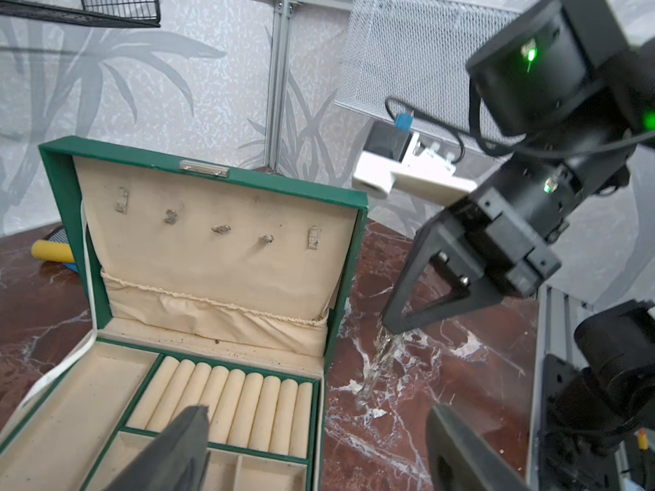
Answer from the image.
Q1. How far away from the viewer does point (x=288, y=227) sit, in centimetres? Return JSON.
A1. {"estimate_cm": 27.4}

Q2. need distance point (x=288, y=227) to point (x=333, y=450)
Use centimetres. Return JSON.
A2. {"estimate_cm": 20.8}

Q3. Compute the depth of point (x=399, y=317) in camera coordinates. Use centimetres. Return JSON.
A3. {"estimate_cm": 22.4}

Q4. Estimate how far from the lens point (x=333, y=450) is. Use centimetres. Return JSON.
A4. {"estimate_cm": 28.9}

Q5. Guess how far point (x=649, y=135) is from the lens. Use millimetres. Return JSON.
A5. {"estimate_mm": 185}

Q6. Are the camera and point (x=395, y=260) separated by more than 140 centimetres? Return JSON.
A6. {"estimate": false}

